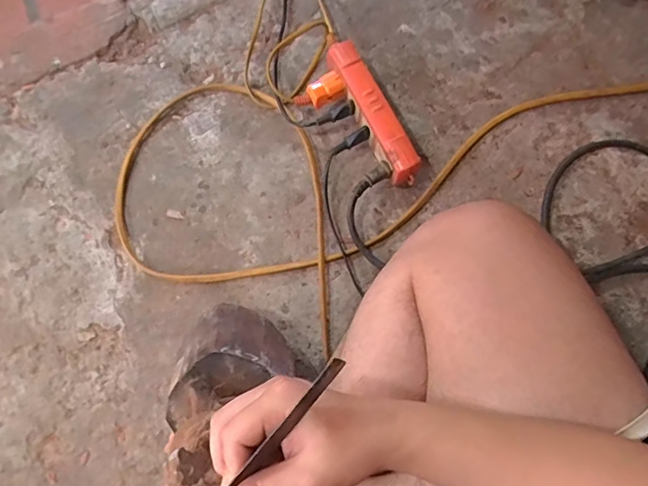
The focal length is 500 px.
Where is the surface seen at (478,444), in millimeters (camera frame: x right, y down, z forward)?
(102, 134, 333)

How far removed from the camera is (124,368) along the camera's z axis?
2.069 feet

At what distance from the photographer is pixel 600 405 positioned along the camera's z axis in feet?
1.27

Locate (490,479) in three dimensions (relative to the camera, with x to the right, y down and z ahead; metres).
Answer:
(0.109, 0.155, 0.331)

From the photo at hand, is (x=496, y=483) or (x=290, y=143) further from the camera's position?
(x=290, y=143)

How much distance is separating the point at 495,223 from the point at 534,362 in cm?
12.4

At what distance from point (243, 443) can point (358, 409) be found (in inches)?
2.96

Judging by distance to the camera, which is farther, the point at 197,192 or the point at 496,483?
the point at 197,192

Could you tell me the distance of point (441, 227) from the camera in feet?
1.56

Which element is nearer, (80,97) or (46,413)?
(46,413)

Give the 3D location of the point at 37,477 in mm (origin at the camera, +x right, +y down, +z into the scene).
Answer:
(-344, 282, 606)

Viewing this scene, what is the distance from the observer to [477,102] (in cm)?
65.1

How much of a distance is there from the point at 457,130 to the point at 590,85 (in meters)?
0.17

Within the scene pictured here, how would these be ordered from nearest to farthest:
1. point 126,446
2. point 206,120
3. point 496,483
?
point 496,483
point 126,446
point 206,120

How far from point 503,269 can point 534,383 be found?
94mm

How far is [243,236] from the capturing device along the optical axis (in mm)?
649

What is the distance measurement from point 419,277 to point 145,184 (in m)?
0.40

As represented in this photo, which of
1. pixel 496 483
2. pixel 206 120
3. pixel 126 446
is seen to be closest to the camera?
pixel 496 483

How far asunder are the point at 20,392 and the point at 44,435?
0.06m

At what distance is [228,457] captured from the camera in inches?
12.24

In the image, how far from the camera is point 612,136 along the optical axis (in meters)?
0.63

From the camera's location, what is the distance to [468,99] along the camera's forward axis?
2.138 ft

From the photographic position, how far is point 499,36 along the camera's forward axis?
2.152 feet
